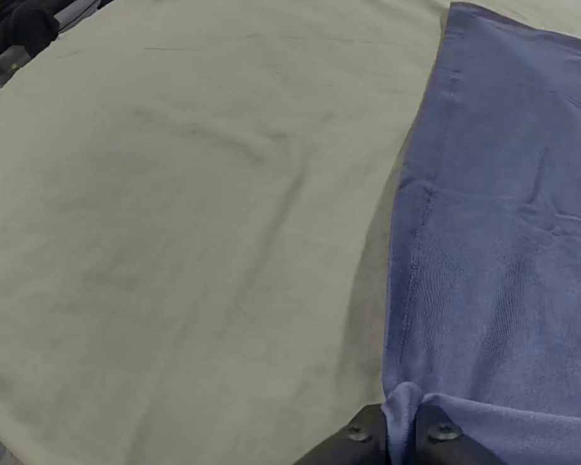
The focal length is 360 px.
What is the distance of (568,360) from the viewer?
12.1cm

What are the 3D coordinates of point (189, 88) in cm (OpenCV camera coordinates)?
(-9.7, -12.8, 30.9)

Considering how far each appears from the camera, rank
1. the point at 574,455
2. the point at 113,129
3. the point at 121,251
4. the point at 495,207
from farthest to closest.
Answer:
1. the point at 113,129
2. the point at 121,251
3. the point at 495,207
4. the point at 574,455

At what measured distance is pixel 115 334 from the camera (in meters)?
0.180

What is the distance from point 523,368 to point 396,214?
10.1 cm

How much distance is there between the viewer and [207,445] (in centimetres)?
13.9

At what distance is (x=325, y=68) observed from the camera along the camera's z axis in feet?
0.938

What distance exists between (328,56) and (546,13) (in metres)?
0.338

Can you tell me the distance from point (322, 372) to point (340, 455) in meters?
0.071

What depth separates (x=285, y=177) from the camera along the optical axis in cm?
21.5

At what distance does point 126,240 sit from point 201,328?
3.35 inches

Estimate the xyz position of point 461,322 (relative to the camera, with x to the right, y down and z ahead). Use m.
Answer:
(0.075, 0.040, 0.143)

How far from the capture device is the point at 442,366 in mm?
133

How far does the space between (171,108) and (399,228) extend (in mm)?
226

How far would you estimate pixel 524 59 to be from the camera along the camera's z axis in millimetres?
263

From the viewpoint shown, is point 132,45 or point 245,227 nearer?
point 245,227

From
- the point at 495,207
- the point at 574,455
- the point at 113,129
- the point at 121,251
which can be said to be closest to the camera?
the point at 574,455

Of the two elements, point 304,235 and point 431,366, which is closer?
point 431,366

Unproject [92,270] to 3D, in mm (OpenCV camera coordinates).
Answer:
(-127, 21, 210)

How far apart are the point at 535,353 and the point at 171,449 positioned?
173 mm

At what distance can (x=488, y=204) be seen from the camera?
175mm

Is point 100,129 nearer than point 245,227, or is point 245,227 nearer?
point 245,227

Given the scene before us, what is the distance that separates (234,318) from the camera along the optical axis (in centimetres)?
17.0
